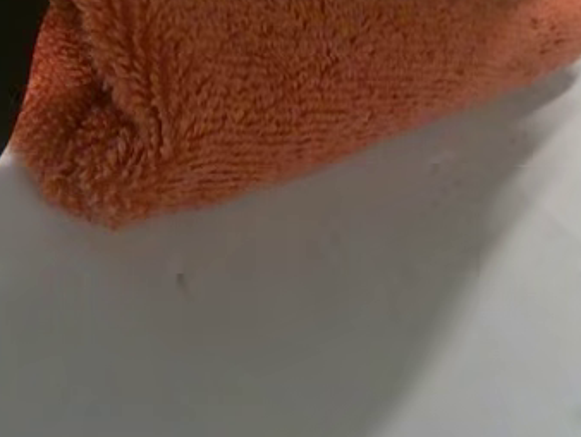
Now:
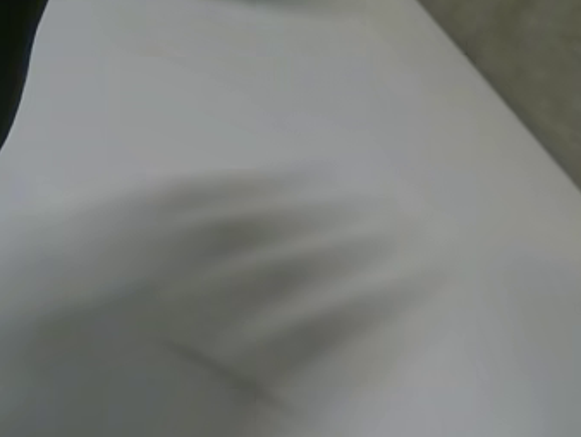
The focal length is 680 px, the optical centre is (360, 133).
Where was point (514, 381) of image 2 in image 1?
out of view
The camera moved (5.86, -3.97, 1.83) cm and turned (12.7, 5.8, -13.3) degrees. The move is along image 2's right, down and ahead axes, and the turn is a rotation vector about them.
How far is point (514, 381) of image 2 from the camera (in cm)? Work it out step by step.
In image 1: out of view, so can't triangulate
Depth by eye ≈ 32.5 cm
